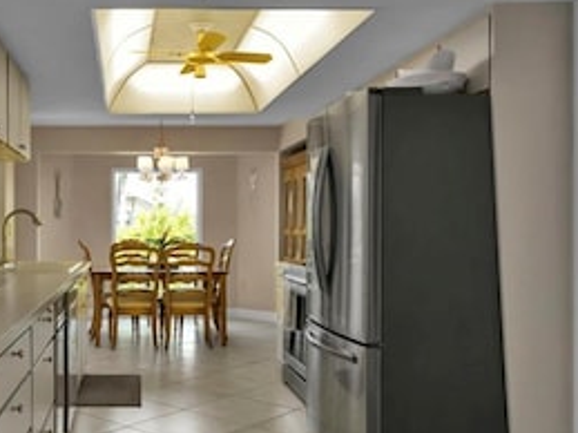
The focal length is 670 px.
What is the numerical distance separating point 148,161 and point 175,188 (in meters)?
2.47

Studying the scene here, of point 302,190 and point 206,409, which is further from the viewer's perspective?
point 302,190

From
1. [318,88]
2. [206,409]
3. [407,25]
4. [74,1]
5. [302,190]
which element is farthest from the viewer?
[302,190]

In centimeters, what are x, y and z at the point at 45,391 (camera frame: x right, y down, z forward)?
(-95, 69, 244)

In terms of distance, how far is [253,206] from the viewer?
8.80m

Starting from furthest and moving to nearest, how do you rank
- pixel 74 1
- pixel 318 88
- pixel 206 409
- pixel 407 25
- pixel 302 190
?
pixel 302 190 > pixel 318 88 > pixel 206 409 > pixel 407 25 > pixel 74 1

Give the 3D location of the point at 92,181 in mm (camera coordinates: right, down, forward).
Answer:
(-2723, -475, 8864)

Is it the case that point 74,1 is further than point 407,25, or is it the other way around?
point 407,25

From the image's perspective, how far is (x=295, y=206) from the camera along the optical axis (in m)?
6.37

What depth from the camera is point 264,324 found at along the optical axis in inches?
321

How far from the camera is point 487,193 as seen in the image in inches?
120

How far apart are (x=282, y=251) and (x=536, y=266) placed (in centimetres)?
381

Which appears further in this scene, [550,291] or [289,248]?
[289,248]

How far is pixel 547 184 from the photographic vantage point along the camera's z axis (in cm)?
308

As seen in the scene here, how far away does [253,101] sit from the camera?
634 cm

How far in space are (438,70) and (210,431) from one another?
2.21 meters

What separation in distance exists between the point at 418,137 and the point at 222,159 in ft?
20.2

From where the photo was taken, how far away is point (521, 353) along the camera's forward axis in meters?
3.01

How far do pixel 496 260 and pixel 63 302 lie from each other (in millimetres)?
1966

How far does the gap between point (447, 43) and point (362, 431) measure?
1.90 metres

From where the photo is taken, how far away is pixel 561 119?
310 cm

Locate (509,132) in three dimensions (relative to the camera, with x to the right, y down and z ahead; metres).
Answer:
(0.89, -0.34, 3.05)

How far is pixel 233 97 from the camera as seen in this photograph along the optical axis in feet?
21.1
